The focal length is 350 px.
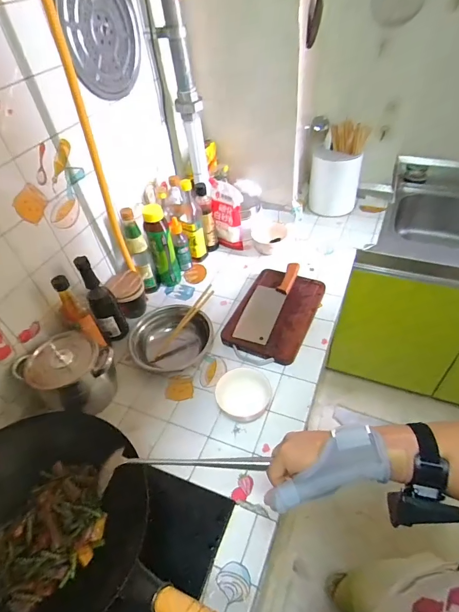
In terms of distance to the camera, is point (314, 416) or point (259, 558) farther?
point (314, 416)

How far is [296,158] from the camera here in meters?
1.11

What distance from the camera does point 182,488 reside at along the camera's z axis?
2.055ft

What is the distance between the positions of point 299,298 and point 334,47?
0.77 m

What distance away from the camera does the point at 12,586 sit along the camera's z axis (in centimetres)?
49.2

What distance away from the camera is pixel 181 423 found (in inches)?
29.17

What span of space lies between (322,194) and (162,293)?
0.65m

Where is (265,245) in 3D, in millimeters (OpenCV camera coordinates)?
(116, -191, 1121)

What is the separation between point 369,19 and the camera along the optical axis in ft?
3.13

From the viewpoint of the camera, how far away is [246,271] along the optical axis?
106.0 centimetres

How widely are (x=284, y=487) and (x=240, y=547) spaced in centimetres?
25.7

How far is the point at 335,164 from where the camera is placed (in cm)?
114.9

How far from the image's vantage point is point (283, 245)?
1.12m

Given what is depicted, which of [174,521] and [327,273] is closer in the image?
[174,521]

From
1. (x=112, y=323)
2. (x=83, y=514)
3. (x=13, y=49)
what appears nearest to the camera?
(x=83, y=514)

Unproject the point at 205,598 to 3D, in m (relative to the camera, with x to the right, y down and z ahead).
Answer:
(-0.038, 0.456, 0.530)

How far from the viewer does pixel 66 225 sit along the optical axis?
2.597 ft

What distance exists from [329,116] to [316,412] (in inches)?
45.20

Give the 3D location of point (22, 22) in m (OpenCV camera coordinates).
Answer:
(-0.352, -0.481, 0.623)

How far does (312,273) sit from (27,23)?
0.83 m

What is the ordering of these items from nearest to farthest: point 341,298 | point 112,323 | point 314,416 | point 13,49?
1. point 13,49
2. point 112,323
3. point 341,298
4. point 314,416

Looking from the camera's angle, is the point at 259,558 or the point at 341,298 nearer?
the point at 259,558

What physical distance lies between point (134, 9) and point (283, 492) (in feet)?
3.40
